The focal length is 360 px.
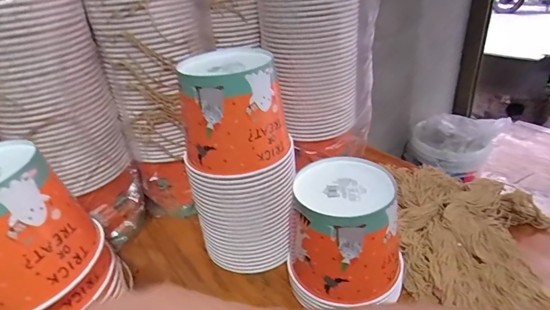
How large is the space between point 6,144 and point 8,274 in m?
0.15

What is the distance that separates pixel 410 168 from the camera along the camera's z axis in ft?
2.49

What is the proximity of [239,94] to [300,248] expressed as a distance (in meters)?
0.21

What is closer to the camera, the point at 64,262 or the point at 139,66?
the point at 64,262

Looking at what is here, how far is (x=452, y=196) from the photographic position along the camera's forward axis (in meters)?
0.61

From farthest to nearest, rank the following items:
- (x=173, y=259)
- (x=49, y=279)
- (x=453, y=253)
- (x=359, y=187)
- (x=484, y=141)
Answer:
(x=484, y=141) > (x=173, y=259) > (x=453, y=253) > (x=359, y=187) > (x=49, y=279)

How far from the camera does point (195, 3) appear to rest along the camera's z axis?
0.56 metres

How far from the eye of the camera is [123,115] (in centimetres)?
59.3

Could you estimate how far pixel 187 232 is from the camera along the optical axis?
66.1 cm

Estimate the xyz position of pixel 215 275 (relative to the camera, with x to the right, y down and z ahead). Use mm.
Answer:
(-93, 186, 560)

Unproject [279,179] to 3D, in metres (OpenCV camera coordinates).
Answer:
(0.006, 0.035, 0.510)

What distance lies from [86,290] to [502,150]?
97.66 inches

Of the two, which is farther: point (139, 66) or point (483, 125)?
point (483, 125)

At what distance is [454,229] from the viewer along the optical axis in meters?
0.54

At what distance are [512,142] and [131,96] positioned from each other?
2.58 metres

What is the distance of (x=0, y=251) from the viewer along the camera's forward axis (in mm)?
342

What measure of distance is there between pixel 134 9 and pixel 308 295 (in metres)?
0.46

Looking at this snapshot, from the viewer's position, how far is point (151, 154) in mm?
615

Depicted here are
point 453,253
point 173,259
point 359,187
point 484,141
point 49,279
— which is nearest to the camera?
point 49,279

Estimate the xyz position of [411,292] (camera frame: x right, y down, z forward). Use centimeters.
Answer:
(18.8, 18.9, 49.6)

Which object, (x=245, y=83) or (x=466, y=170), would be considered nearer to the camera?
(x=245, y=83)

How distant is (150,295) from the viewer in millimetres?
240

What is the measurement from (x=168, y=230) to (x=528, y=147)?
8.402ft
